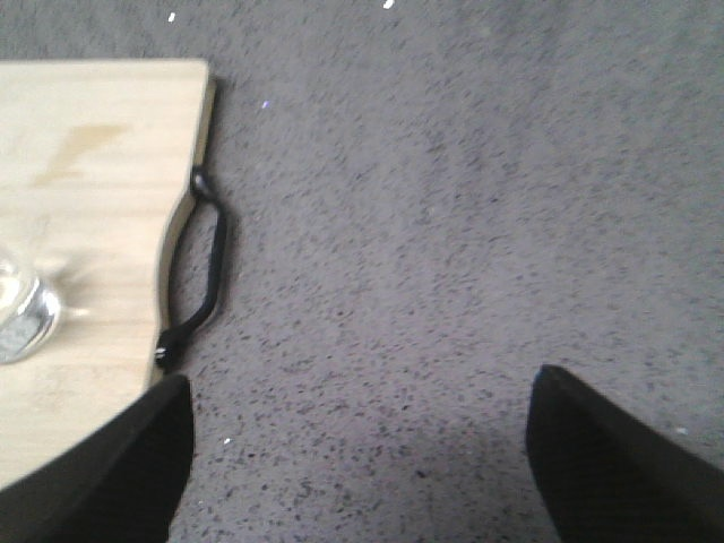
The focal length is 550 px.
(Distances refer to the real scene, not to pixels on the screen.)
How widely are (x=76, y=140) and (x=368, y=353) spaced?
0.661 feet

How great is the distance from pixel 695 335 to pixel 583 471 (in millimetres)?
225

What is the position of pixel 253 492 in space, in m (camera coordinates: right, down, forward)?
(-0.047, 0.098, 0.234)

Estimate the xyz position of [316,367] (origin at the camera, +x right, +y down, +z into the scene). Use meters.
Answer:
(-0.024, 0.051, 0.261)

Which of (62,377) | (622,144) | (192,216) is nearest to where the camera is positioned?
(62,377)

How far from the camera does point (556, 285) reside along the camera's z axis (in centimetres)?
28.1

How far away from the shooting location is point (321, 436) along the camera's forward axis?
246mm

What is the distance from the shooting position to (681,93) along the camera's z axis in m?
0.347

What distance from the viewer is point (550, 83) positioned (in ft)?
1.159

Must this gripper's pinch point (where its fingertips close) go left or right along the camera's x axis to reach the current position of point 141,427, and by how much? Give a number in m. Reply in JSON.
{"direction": "left", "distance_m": 0.037}

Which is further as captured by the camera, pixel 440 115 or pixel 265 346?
pixel 440 115

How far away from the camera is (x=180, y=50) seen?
373 millimetres

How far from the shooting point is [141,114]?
0.320 metres

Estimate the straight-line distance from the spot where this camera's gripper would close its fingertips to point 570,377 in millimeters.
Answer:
41

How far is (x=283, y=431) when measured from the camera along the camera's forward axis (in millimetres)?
247

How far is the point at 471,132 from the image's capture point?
1.094 ft

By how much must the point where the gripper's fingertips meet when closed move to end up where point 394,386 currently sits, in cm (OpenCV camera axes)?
(1.2, 2.7, 13.9)

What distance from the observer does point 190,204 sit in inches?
11.83

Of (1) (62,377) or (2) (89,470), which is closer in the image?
(2) (89,470)

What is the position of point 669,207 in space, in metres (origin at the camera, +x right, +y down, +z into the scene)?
(0.165, -0.029, 0.304)

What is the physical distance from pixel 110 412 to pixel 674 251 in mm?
282

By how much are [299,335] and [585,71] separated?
0.250m

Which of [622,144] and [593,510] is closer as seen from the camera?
[593,510]

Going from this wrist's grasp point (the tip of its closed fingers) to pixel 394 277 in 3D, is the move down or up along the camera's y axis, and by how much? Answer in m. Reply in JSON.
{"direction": "up", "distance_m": 0.023}

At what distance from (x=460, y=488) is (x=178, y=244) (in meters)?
0.185

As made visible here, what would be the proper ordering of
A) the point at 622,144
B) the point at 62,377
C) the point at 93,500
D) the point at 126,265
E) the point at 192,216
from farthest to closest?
1. the point at 622,144
2. the point at 192,216
3. the point at 126,265
4. the point at 62,377
5. the point at 93,500

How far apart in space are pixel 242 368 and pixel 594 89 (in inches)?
10.65
